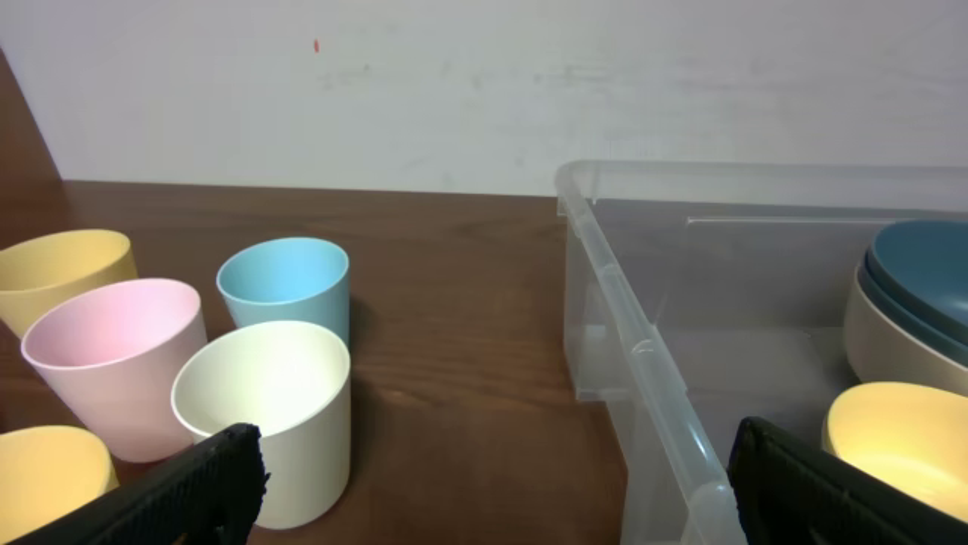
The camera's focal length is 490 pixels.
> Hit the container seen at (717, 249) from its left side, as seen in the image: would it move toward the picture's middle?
no
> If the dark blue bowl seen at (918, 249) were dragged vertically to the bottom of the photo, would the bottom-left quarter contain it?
no
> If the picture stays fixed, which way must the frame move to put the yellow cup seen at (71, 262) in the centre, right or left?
left
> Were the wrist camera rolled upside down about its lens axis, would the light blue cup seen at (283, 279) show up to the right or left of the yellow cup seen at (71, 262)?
left
